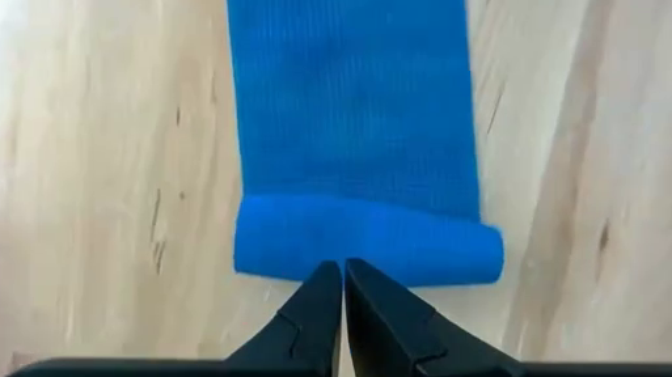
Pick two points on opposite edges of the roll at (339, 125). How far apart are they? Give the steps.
Physical size ≈ 10.2 cm
Edge pixels: (238, 129), (473, 122)
Size in the image = √((473 - 238)² + (129 - 122)²) = 235 px
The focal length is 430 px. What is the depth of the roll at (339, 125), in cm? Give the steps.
Distance from the camera = focal length · physical size / size in the image = 430 · 10.2 / 235 = 18.7 cm
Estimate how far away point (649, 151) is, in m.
0.180
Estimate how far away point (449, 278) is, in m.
0.181
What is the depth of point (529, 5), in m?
0.178
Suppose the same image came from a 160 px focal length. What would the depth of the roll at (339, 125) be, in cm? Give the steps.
Distance from the camera = focal length · physical size / size in the image = 160 · 10.2 / 235 = 6.9 cm
